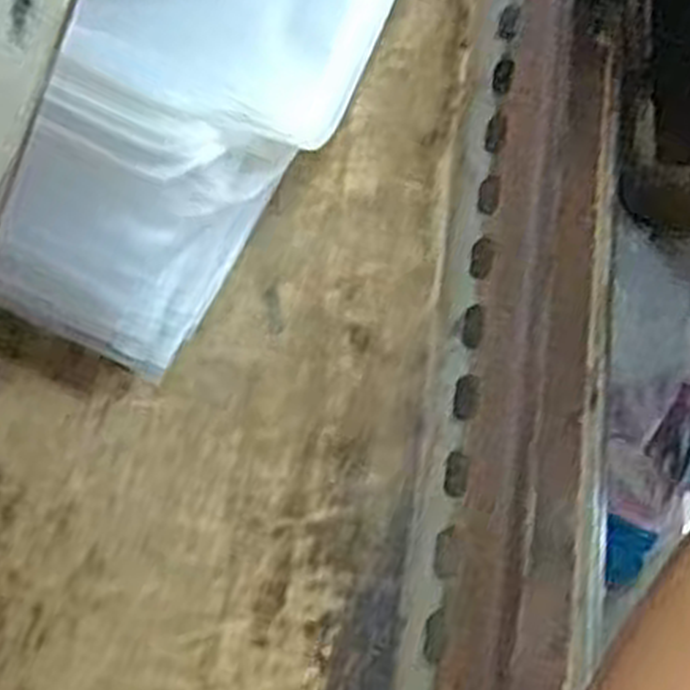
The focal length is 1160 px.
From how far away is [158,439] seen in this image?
41.1cm

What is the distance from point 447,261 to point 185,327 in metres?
0.09

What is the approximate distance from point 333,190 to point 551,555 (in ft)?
1.05

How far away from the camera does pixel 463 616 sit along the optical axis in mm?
378

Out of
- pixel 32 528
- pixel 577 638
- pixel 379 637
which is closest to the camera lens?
pixel 379 637

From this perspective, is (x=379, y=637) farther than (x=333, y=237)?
No

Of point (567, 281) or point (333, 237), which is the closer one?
point (333, 237)

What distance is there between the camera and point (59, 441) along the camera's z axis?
421 mm

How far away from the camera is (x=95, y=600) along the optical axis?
0.40m

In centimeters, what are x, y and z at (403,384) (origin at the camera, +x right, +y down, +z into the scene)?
(2.0, 1.3, 39.7)

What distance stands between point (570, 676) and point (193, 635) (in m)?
0.32

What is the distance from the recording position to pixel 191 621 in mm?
389

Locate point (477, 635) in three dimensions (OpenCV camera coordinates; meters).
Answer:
(0.042, 0.089, 0.377)

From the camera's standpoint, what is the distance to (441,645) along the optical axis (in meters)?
0.37

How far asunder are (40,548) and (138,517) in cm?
3.3

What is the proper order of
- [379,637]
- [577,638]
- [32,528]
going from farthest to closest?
1. [577,638]
2. [32,528]
3. [379,637]

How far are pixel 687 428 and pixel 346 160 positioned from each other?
1003 mm

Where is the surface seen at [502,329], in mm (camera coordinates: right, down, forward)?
(55, -5, 403)

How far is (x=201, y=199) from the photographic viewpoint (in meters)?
0.38

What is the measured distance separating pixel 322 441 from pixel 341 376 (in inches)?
0.86

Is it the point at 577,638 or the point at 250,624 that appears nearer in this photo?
the point at 250,624

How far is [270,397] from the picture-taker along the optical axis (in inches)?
15.98

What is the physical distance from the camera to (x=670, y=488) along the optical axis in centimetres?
131.2
